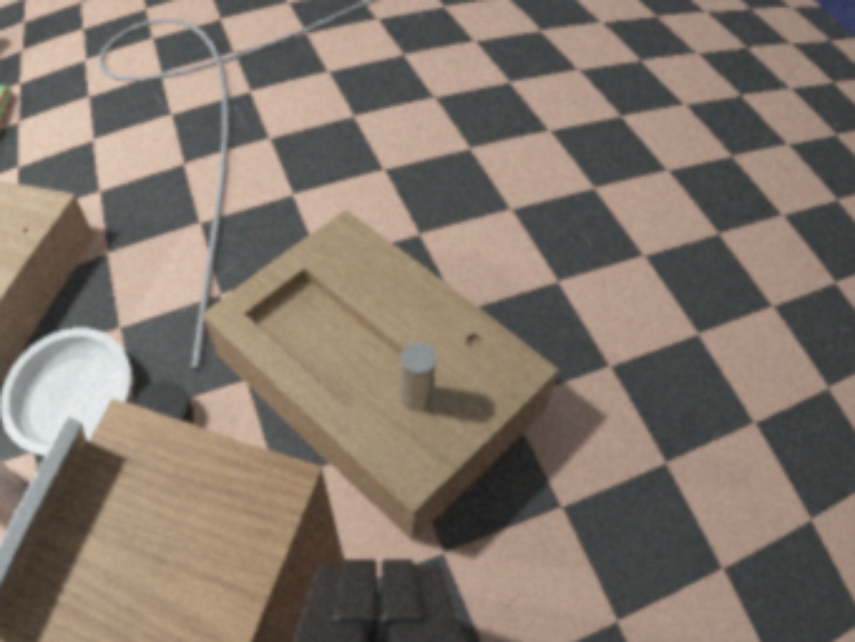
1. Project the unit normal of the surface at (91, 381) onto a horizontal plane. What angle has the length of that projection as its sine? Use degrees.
About 0 deg
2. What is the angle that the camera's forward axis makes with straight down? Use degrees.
About 36 deg
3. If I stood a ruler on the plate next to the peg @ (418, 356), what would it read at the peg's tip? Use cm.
About 3.2 centimetres
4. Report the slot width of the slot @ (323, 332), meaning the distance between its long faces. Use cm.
About 3.8 centimetres
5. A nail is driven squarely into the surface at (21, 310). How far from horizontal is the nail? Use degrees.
About 0 deg
